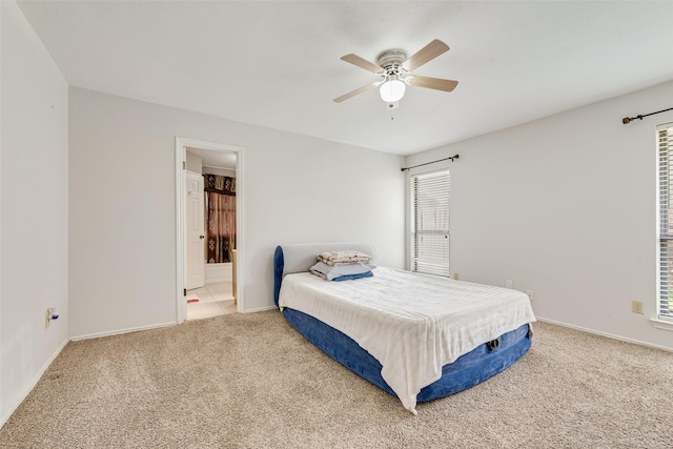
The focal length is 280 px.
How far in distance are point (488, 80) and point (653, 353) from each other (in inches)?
108

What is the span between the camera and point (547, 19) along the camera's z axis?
5.63 ft

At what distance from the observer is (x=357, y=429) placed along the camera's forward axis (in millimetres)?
1484

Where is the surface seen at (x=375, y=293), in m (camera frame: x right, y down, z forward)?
(0.35, 0.62, 2.46)

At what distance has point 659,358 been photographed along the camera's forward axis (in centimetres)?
228

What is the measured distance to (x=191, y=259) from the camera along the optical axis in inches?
191

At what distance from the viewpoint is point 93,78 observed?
2.44m

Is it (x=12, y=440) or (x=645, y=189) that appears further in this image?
(x=645, y=189)

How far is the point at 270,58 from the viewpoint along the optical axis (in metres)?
2.12

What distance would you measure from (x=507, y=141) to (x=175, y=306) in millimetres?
4491

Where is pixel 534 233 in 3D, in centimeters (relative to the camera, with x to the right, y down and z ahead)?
(239, 11, 332)

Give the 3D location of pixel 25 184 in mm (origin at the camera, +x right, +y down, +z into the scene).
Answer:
(-2030, -261, 1801)

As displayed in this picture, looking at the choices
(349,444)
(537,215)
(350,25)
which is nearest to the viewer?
(349,444)

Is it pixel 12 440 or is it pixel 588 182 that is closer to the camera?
pixel 12 440

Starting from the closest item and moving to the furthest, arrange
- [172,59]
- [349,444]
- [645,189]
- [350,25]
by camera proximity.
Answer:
[349,444], [350,25], [172,59], [645,189]

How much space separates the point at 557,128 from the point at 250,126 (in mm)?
3618

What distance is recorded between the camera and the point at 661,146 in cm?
251

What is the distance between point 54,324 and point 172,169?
169cm

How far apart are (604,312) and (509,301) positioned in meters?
1.52

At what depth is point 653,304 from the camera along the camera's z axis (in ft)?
8.24

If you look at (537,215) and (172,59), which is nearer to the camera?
(172,59)

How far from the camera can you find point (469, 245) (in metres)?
4.03

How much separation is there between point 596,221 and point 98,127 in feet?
16.7
